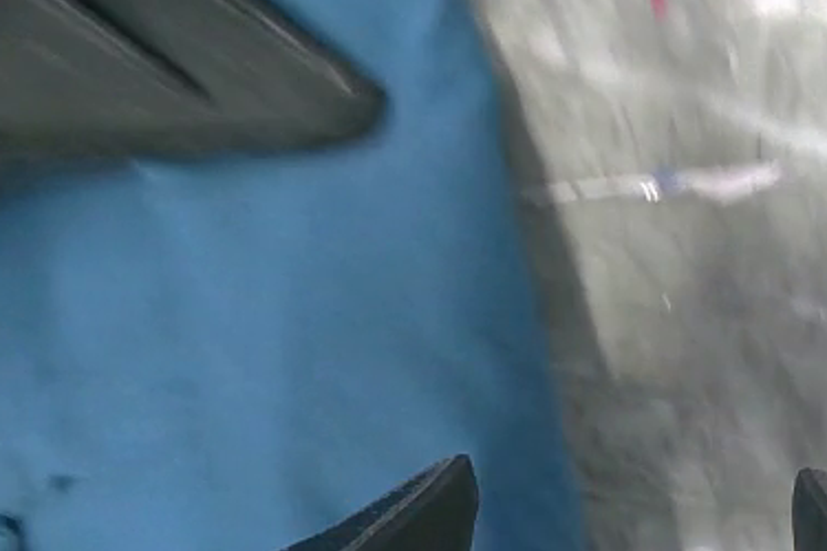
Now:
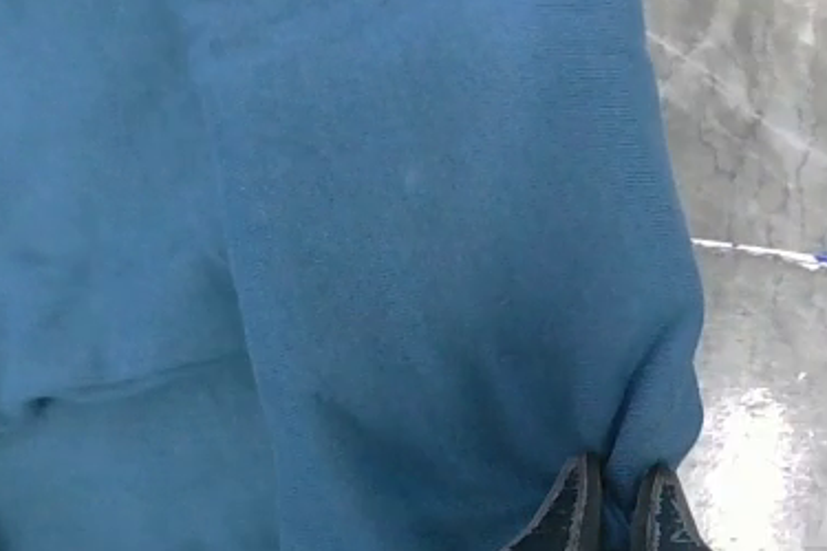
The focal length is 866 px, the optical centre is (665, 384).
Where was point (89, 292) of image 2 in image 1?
[94, 344]
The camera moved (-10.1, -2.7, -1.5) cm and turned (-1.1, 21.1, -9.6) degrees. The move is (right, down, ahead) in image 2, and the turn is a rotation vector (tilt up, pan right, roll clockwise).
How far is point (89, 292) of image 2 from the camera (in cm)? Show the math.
In image 1: (94, 344)
Lens distortion: small
With the camera's turn undone = (94, 344) rotated by (1.1, -21.1, 9.6) degrees = (-523, 135)
Disparity in x = -523 - 89 = -612 px
Pixels from centre = -523 - 665 = -1188 px
Depth = (focal length · move right - pixels from centre · move ahead) / disparity = (866 · (-10.1) - (-1188) · (-1.5)) / (-612) = (-8746.6 - 1782) / (-612) = -10528.6 / (-612) = 17.2 cm
